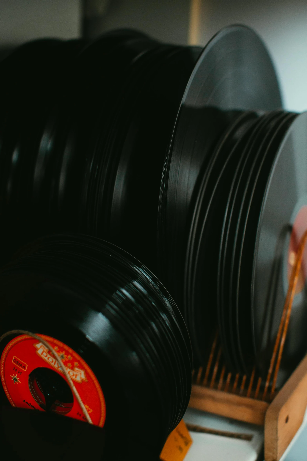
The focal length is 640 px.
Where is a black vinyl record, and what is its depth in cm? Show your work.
Position in the image: (201, 129)
Edge pixels: (165, 281), (247, 28)
Span in the image = √((247 - 165)² + (281 - 28)²) = 266 px
Physical span ≈ 27.0 cm
Distance from the camera = focal length · physical span / span in the image = 640 · 27.0 / 266 = 65.0 cm
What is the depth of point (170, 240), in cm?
61.0
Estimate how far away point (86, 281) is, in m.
0.53
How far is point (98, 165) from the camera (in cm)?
62.6
